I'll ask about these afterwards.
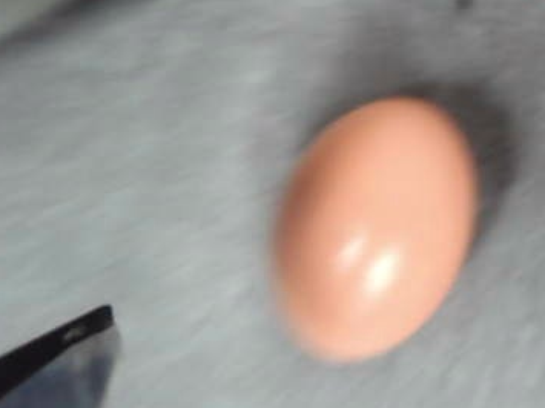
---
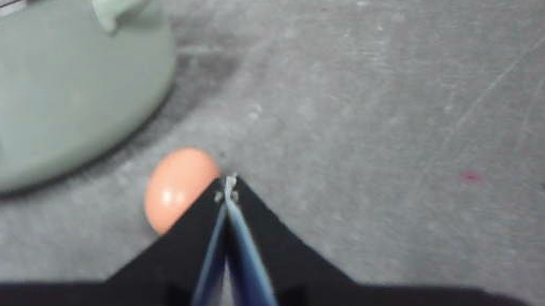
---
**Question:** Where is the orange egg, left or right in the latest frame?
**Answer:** left

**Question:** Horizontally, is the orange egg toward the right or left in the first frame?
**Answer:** right

